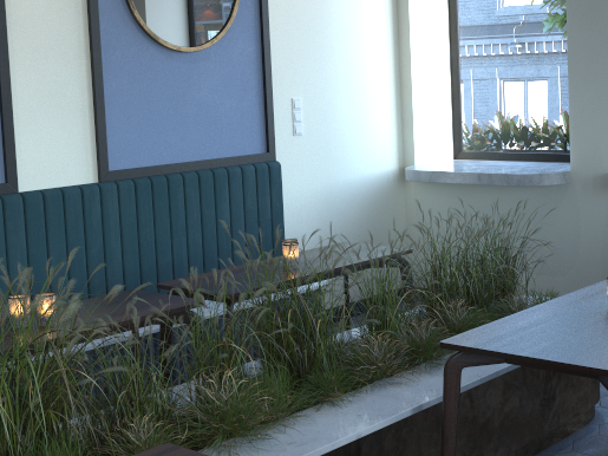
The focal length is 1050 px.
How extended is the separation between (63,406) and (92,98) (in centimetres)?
263

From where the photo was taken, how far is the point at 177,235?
20.0 feet

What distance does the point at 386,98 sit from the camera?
293 inches

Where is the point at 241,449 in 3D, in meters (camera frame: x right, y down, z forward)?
(-0.20, 0.72, 3.52)

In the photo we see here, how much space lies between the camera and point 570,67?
21.5ft

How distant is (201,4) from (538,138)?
8.71 ft

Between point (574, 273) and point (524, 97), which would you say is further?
point (524, 97)

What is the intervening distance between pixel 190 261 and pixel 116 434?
2.88 meters

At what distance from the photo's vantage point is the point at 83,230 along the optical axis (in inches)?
223

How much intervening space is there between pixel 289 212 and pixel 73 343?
3650 millimetres

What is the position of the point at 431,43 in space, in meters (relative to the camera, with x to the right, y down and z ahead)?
(0.94, -1.36, 7.61)

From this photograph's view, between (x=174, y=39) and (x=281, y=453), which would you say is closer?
(x=281, y=453)

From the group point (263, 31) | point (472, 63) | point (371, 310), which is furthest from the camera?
point (472, 63)

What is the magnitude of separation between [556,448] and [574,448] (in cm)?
8

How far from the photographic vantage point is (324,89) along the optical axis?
6.99m

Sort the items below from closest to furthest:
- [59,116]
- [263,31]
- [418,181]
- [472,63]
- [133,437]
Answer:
[133,437] < [59,116] < [263,31] < [418,181] < [472,63]

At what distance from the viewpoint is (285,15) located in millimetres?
6694

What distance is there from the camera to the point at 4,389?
322 centimetres

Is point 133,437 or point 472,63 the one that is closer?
point 133,437

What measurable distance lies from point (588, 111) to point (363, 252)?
2.01 meters

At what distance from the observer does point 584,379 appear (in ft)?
15.7

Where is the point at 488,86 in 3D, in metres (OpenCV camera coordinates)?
(1.36, -1.04, 7.61)

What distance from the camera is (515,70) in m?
7.42
